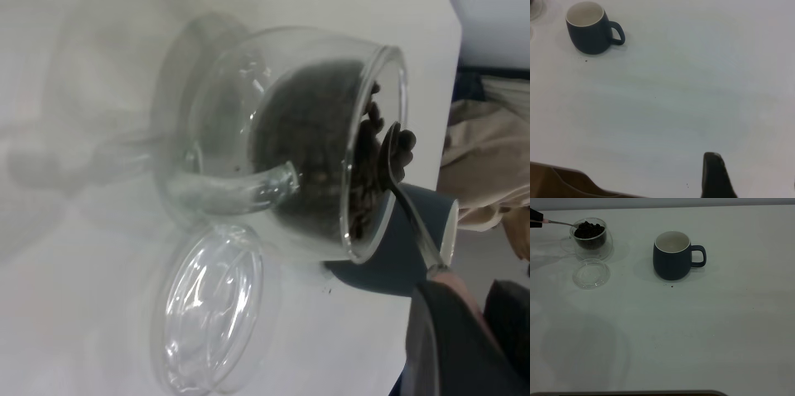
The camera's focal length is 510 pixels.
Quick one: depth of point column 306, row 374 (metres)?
0.428 m
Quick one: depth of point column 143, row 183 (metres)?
0.205 m
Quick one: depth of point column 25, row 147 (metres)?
0.155 m
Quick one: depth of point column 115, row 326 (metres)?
0.205 m
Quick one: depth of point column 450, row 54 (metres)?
0.762 m
